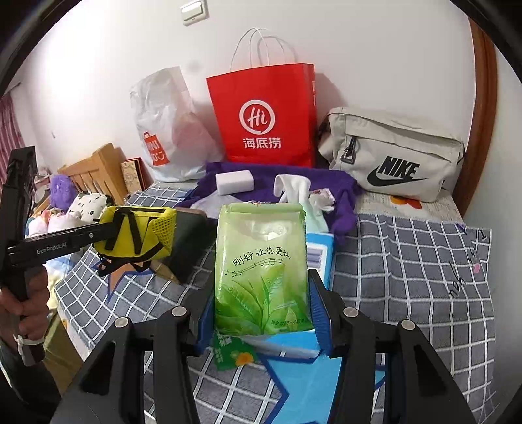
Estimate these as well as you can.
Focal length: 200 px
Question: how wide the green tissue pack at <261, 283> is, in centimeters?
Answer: Looks like 4.7 cm.

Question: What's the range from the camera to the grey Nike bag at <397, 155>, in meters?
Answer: Roughly 0.330 m.

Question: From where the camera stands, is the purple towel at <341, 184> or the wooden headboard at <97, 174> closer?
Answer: Looks like the purple towel.

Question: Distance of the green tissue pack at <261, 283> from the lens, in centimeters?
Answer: Estimated at 9.5 cm.

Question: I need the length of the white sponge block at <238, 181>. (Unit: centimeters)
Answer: It measures roughly 8.1 cm.

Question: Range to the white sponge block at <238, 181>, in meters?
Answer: It's about 0.427 m away.

